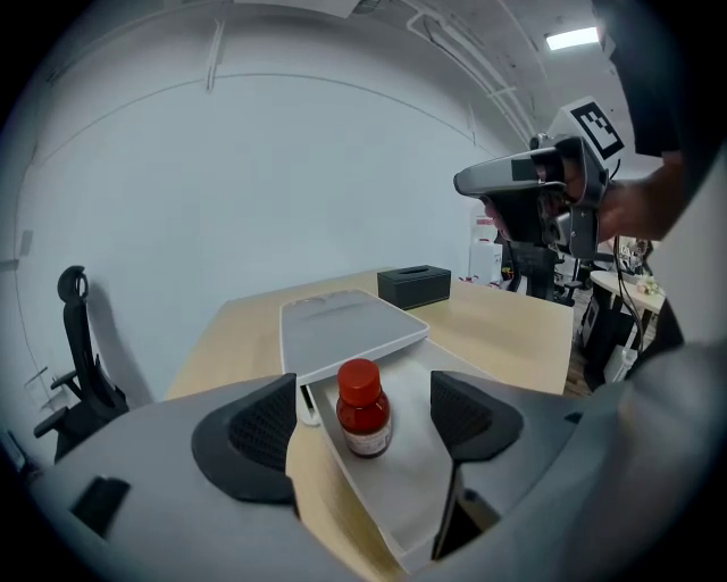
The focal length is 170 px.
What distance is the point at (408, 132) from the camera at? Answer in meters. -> 1.06 m
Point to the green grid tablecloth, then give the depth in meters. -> No green grid tablecloth visible
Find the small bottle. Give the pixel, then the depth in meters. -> (364, 410), 0.11 m
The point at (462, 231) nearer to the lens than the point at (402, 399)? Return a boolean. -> False
